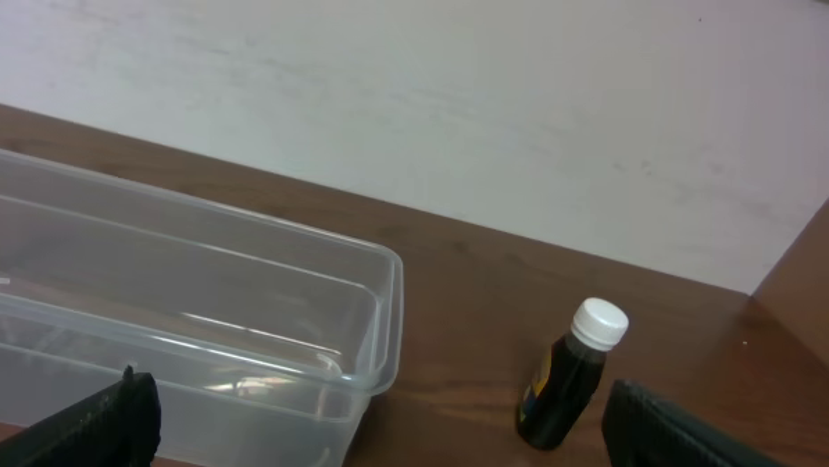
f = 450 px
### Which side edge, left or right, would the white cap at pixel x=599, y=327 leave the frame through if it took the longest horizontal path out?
left

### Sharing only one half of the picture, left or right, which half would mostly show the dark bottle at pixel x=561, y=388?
right

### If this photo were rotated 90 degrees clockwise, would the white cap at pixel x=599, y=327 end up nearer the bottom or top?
bottom

